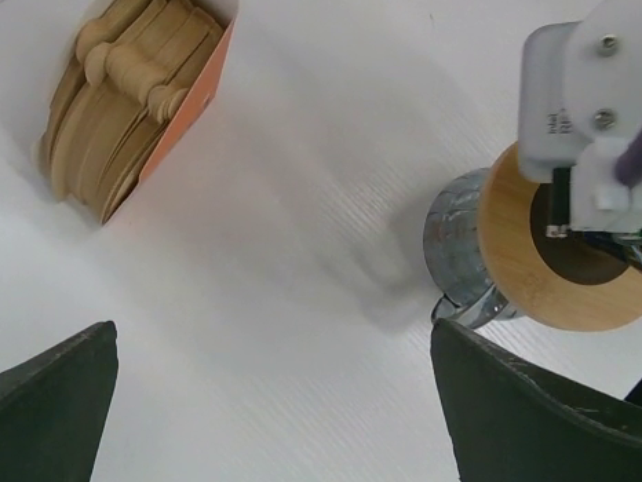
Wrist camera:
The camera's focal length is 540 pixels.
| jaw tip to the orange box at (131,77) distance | 18 centimetres |
